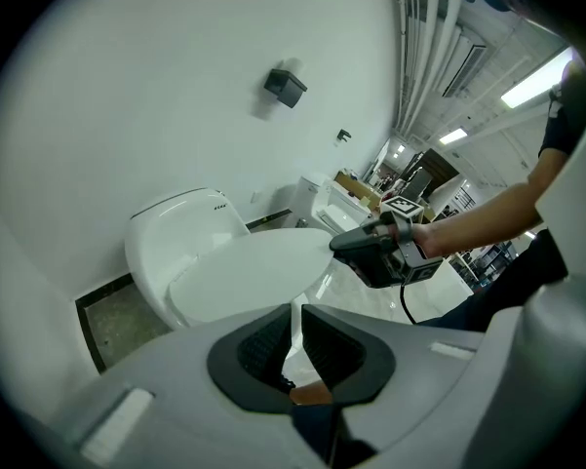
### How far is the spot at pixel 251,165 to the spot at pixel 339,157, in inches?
60.7 in

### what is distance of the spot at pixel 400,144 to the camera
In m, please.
4.086 m

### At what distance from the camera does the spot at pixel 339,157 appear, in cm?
187.0 cm

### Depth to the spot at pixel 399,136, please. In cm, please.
367.2 cm

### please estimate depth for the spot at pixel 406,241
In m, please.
0.202 m

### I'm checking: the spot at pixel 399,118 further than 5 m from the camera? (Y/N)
N

